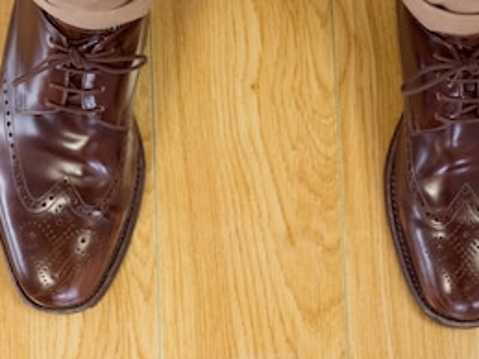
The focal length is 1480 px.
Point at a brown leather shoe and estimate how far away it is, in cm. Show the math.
Pixel: (466, 165)
Opposite edges: (459, 324), (474, 36)
Span in the image = √((474 - 459)² + (324 - 36)²) = 288 px
Actual span ≈ 19.5 cm
Distance = focal length × actual span / span in the image = 1480 × 19.5 / 288 = 100.2 cm
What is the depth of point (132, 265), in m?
1.031
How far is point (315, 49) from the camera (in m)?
1.063
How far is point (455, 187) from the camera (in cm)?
100.0
